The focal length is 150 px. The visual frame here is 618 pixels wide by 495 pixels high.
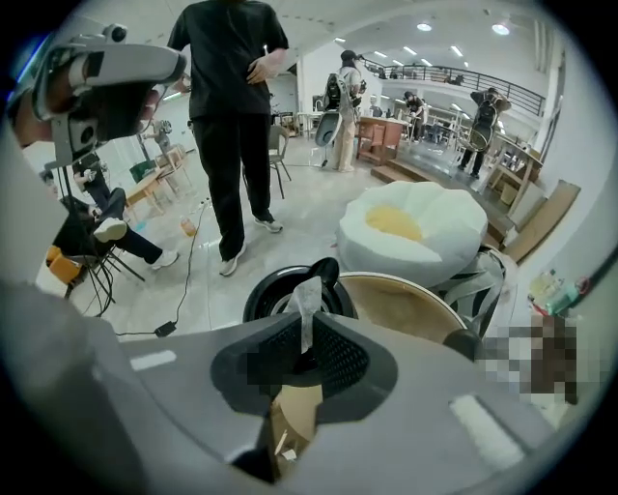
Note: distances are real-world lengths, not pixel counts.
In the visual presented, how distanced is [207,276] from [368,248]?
101.3cm

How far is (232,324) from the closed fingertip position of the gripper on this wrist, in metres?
0.805

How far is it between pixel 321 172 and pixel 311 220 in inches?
43.28

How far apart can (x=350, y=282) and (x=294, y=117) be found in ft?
19.692

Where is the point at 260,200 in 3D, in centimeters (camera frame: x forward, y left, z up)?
(101.9, 35.7, 30.2)

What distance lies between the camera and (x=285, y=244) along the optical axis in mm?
1065

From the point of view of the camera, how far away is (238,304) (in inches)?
29.85

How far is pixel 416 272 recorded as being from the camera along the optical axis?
1.674ft

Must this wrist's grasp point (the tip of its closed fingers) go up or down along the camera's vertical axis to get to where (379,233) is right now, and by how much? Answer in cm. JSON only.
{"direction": "up", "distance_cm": 9.8}

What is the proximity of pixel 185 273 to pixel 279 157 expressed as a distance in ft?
4.293

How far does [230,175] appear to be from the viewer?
641mm

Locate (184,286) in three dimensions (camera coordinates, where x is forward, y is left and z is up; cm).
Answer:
(80.2, 85.0, -30.6)

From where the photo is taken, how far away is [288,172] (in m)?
1.999

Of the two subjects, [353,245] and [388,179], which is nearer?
[353,245]

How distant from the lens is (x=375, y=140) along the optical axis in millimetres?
1707

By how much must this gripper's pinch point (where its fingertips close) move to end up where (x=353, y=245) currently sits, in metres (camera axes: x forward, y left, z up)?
(0.621, -0.235, 0.037)

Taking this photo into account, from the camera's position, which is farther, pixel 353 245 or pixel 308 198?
pixel 308 198

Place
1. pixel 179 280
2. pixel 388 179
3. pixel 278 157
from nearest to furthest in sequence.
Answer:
pixel 179 280
pixel 278 157
pixel 388 179

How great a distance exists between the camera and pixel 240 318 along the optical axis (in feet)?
2.307

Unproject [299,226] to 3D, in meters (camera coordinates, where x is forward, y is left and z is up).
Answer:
(1.190, 0.076, 0.125)

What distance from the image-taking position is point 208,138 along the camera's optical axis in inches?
18.90

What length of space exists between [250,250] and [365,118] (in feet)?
8.357

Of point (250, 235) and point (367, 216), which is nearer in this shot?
point (367, 216)

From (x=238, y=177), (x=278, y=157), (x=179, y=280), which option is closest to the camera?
(x=238, y=177)

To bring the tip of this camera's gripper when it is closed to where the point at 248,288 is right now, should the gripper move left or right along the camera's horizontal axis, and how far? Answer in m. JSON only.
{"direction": "left", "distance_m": 0.357}

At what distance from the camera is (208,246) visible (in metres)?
1.046

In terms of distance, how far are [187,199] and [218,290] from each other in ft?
5.424
